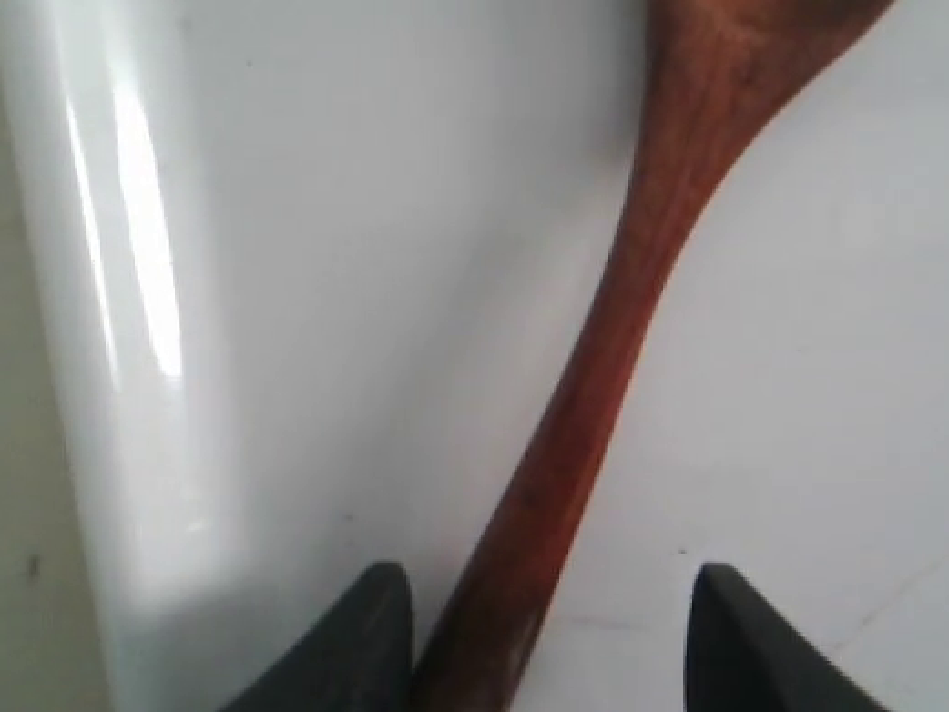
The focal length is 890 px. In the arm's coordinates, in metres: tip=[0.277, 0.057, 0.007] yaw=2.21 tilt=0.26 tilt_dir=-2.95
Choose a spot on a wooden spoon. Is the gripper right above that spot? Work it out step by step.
Wooden spoon: at (583, 439)
Spot straight below the gripper: (541, 591)
Offset right in the image ≈ 0.003 m
Offset up in the image ≈ 0.026 m
Image right, in the arm's axes = (cos(yaw), sin(yaw)) = (cos(2.21), sin(2.21)) = (-0.597, 0.803)
Image up, in the arm's axes = (-sin(yaw), cos(yaw)) = (-0.803, -0.597)
Move = offset right × image right + offset up × image up = 0.003 × (-0.597, 0.803) + 0.026 × (-0.803, -0.597) = (-0.023, -0.013) m
Goal = tip + move = (0.277, 0.057) + (-0.023, -0.013) = (0.254, 0.044) m
Length of the move = √((-0.023)² + (-0.013)²) = 0.026 m
Lined up (within 0.02 m)? 0.026 ≥ 0.02, so no
